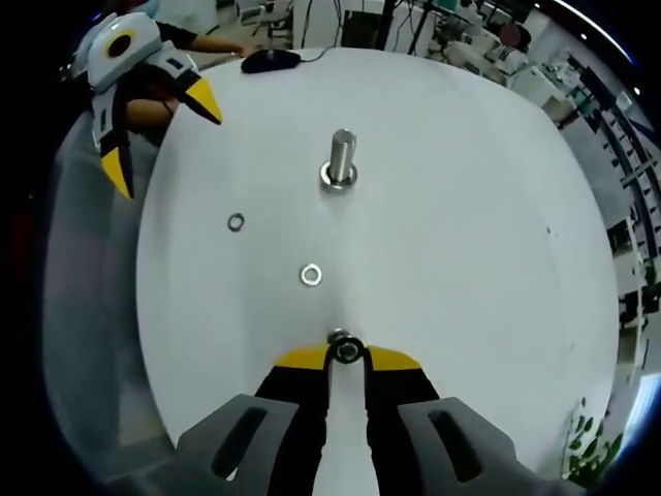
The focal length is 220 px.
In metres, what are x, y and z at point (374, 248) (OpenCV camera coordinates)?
(0.033, -0.004, 0.199)

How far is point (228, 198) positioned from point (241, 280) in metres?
0.087

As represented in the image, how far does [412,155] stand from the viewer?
237 mm

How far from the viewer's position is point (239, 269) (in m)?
0.183

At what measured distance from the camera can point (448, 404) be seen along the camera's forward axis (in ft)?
0.166

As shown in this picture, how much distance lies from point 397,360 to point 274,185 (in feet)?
0.627

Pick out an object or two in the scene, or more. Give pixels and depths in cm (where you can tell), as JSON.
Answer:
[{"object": "small bolt", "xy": [346, 349], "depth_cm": 12.5}, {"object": "black mouse", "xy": [271, 61]}]

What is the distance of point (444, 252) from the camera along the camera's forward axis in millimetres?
205

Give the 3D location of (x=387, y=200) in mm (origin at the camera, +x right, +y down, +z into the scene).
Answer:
(50, -52, 215)

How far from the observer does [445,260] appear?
0.665 ft

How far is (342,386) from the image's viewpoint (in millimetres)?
162

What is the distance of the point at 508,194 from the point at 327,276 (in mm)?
285

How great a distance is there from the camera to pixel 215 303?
0.172m

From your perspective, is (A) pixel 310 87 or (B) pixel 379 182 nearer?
(B) pixel 379 182

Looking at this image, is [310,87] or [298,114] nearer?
[298,114]

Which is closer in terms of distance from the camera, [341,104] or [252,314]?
[252,314]

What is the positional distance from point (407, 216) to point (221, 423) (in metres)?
0.217

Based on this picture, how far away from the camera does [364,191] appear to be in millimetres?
215
